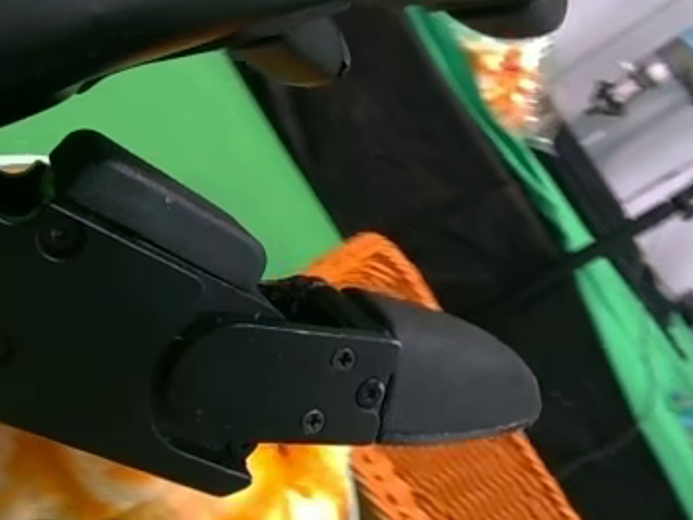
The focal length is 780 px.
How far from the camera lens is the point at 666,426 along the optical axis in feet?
3.214

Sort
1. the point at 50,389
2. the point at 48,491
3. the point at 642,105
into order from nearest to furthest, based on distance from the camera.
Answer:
1. the point at 50,389
2. the point at 48,491
3. the point at 642,105

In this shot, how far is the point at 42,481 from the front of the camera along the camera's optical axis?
0.790 ft

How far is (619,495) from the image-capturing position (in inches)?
39.59

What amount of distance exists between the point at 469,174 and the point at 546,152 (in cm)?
20.7

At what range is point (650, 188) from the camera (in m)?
1.857

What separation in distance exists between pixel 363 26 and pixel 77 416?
979mm

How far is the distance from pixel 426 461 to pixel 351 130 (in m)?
0.587

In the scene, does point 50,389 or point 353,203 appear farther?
point 353,203

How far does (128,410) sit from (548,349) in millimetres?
971

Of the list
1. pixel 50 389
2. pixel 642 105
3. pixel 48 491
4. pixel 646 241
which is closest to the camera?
pixel 50 389

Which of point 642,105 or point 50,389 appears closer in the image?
point 50,389

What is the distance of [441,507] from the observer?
21.18 inches

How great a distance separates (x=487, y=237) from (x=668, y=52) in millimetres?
713

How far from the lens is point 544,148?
1135 millimetres

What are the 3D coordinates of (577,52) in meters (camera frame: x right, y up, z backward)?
(0.567, 0.508, -1.810)

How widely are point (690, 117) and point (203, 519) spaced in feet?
5.951

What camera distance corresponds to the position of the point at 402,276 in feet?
1.724

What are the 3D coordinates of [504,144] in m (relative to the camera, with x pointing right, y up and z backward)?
(0.214, 0.156, -1.019)

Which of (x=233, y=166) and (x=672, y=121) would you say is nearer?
(x=233, y=166)

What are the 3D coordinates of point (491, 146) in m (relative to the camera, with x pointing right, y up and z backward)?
(0.189, 0.148, -0.986)

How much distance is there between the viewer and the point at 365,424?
8.7cm

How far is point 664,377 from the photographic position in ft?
3.538
